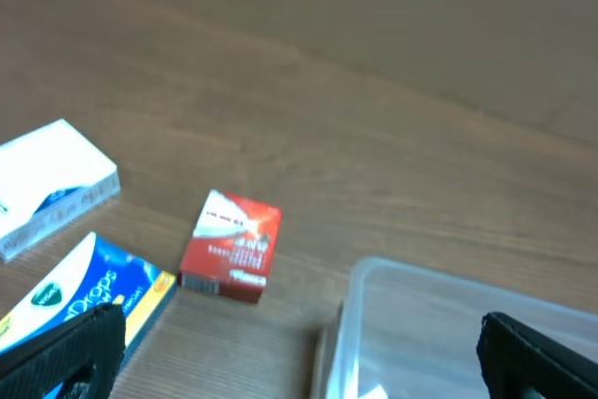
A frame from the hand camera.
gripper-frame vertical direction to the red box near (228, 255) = down
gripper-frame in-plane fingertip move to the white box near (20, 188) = left by 0.225 metres, down by 0.054 metres
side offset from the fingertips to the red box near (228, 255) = left by 0.061 metres
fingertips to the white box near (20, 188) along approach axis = 0.197 metres
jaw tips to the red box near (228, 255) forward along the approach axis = 0.190 metres
